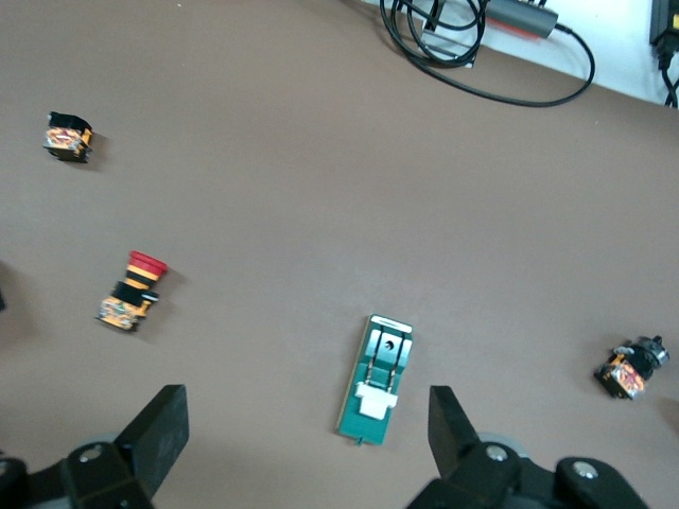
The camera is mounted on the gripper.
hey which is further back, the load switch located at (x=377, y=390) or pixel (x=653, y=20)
That would be pixel (x=653, y=20).
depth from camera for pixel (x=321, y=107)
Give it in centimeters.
The camera is 50.0 cm from pixel (x=321, y=107).
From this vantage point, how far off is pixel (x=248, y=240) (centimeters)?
It's roughly 44.8 cm from the lens.
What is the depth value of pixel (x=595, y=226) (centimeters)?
Approximately 49.3 cm.
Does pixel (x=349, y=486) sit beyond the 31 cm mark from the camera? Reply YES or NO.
YES
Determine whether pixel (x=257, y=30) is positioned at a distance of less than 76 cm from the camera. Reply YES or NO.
YES
